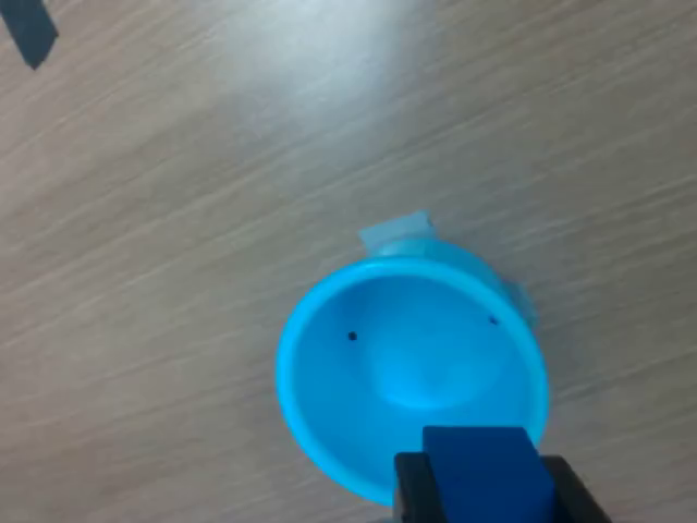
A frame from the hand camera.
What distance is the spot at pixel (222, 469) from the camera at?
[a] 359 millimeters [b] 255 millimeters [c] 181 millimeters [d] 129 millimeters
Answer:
a
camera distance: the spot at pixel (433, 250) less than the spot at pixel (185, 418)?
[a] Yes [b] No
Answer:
a
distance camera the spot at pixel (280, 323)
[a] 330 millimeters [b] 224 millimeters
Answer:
a
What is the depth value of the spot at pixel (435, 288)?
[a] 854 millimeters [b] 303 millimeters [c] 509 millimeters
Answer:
b
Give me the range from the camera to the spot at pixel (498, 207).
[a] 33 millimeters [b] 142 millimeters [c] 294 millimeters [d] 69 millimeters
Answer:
c
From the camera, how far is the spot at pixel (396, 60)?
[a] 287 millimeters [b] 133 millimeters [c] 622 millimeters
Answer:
a
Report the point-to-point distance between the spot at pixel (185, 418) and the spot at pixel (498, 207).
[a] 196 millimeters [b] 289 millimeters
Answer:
a
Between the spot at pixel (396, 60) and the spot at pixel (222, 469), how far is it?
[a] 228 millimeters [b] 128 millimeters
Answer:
a
